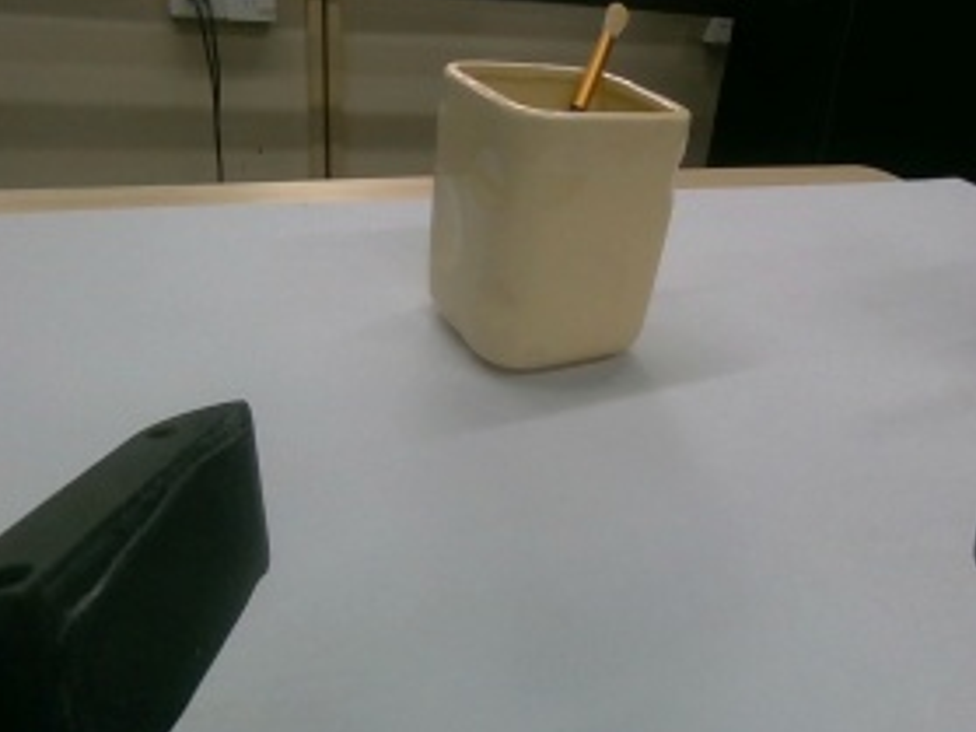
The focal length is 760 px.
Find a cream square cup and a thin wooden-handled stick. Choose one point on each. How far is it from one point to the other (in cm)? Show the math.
Cream square cup: at (557, 211), depth: about 27.9 cm
Thin wooden-handled stick: at (599, 54), depth: about 33.2 cm
Difference across the image: about 8.3 cm
Depth difference = 33.2 - 27.9 = 5.3 cm
Straight-line distance = sqrt(difference across the image^2 + depth difference^2) = sqrt(8.3^2 + 5.3^2) = 9.8 cm
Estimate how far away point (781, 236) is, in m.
0.509
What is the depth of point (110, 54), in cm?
122.6
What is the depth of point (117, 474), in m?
0.068
